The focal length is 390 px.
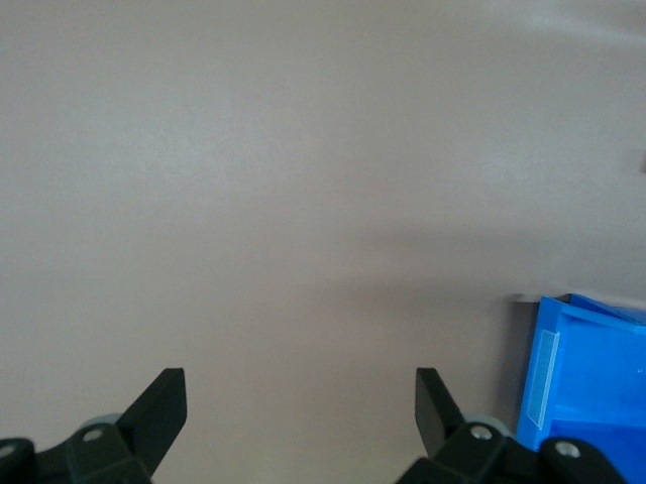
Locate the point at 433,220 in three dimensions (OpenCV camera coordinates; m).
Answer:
(0.169, -0.041, 0.614)

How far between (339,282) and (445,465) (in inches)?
21.20

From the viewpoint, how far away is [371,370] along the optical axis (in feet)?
2.128

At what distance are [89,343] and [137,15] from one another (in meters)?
0.512

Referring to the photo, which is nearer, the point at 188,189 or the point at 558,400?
the point at 188,189

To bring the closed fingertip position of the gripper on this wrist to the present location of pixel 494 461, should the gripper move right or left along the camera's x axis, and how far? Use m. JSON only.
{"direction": "right", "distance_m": 0.051}

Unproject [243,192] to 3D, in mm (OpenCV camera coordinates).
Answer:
(-127, -84, 604)

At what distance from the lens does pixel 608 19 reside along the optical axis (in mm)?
572

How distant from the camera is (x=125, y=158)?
59.2cm

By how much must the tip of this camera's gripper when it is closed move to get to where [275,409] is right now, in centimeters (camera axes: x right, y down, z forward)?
(-7.5, 21.4, 49.3)

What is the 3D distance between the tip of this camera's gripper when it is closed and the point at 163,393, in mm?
57

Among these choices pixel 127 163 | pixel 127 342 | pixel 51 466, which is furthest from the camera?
pixel 127 342

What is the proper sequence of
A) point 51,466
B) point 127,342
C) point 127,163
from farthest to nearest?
1. point 127,342
2. point 127,163
3. point 51,466

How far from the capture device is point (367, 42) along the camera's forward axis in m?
0.573

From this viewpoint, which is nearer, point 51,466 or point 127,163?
point 51,466

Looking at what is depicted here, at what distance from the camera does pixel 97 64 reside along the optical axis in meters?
0.570

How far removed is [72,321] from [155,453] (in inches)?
24.47

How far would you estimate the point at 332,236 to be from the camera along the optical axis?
61.6cm

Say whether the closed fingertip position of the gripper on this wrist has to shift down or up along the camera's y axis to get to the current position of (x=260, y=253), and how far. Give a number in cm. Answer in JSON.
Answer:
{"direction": "up", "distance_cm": 5.1}

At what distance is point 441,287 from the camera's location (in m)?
0.630

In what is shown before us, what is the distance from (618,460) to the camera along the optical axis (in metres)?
0.598

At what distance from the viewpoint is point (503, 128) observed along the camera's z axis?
23.39 inches

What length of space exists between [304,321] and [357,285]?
104mm

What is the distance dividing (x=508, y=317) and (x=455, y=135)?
1.002ft

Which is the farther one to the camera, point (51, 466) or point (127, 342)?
point (127, 342)

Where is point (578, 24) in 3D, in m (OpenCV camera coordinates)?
(0.373, -0.327, 0.573)

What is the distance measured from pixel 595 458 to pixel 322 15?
615 millimetres
